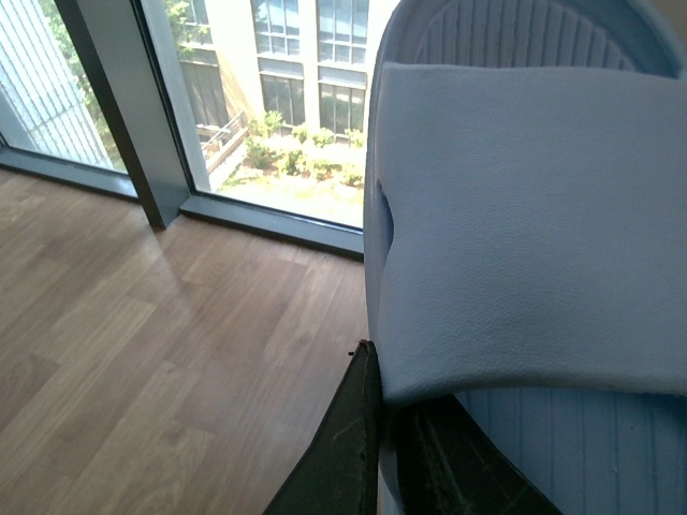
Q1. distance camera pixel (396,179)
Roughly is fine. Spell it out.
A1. Ninety-eight millimetres.

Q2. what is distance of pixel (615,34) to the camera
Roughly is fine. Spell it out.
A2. One hundred thirty-nine millimetres.

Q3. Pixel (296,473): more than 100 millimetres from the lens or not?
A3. Nope.

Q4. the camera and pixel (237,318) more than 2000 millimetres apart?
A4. Nope.

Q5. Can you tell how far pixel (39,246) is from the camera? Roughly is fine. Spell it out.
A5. One thousand one hundred forty-seven millimetres.

